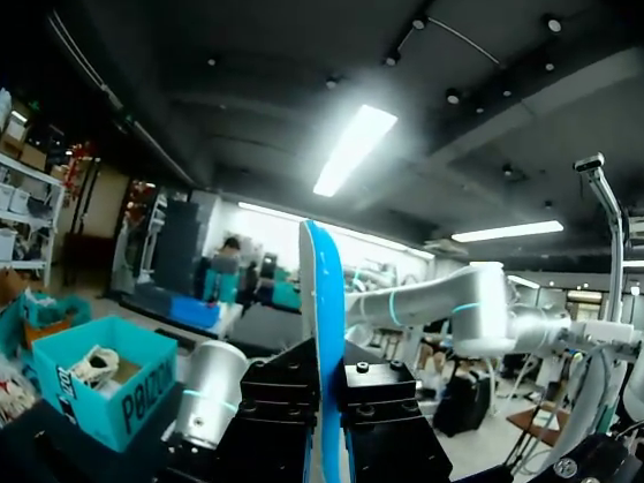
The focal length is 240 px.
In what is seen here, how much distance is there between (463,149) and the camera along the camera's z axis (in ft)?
6.265

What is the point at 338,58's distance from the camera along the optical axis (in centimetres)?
171.1

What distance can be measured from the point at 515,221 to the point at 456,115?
93.30 inches

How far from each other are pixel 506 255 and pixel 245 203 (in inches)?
229.95

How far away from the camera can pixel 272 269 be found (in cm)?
396.3

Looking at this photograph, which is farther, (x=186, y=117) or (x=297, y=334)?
(x=186, y=117)

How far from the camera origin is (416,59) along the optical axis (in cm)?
147.4

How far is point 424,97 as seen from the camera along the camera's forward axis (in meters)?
1.852

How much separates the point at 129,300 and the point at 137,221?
2643 millimetres

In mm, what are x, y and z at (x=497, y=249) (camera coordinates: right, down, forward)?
(3856, 127, 4374)

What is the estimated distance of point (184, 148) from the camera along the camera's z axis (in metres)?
3.309

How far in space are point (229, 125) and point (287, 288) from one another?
2.444 meters

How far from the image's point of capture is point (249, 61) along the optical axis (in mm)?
1893

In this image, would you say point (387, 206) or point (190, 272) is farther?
point (387, 206)

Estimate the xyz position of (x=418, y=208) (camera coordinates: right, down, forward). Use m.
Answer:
(1.698, -0.602, 4.035)

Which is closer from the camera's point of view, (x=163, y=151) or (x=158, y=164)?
(x=163, y=151)

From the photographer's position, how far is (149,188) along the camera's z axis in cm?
336.3
